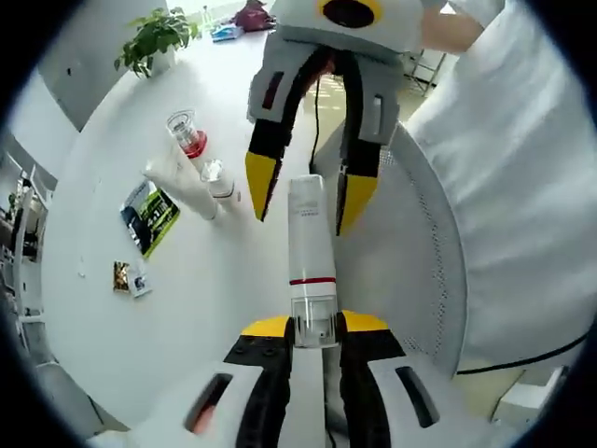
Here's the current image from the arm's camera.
Query: is the surface at (227, 189) behind the surface at (265, 98) depth-wise
Result: Yes.
Query: The surface at (320, 223) closer than 8.8 cm to the lens?
Result: No.
Query: How much distance separates the camera from the surface at (403, 179), in cm?
Result: That's 20.6 cm.
Query: Now find how far the surface at (227, 189) is from the surface at (265, 98). Report lengths in cm.
Result: Close to 14.1 cm.
